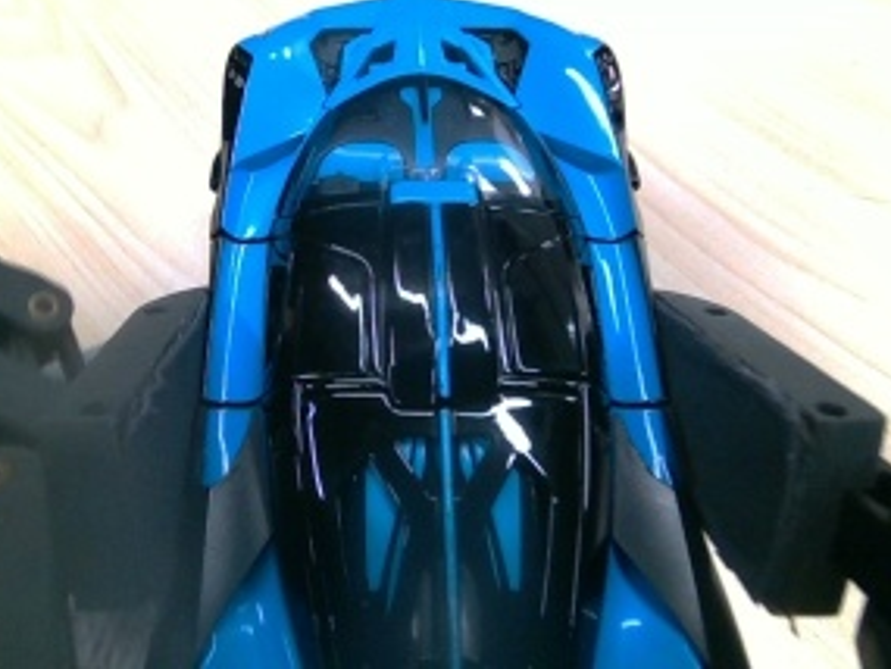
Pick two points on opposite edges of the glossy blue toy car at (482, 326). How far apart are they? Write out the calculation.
Actual span ≈ 5.4 cm
Opposite edges: (211, 326), (651, 326)
Apparent span = 651 - 211 = 440 px
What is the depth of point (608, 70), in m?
0.098
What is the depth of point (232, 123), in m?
0.095
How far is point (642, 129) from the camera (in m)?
0.226
